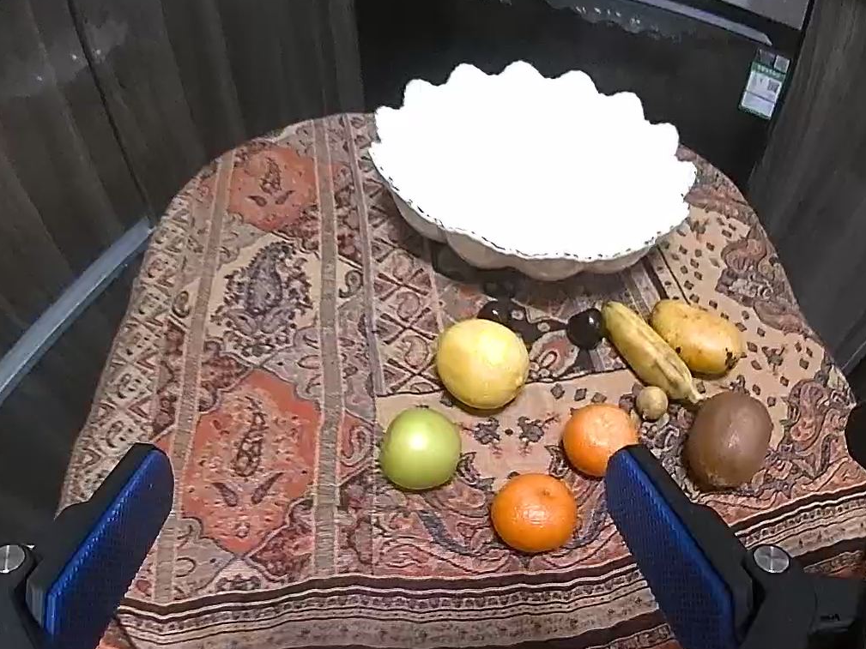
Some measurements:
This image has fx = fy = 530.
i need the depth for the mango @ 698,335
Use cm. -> Close to 32.9 centimeters.
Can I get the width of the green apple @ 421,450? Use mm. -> Approximately 47 millimeters.
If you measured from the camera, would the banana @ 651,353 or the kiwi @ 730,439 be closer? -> Looks like the kiwi.
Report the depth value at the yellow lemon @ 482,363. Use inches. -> It's 12.4 inches away.
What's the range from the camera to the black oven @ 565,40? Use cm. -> I'd estimate 58.5 centimeters.
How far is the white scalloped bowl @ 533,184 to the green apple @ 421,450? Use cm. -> Just about 30.7 centimeters.
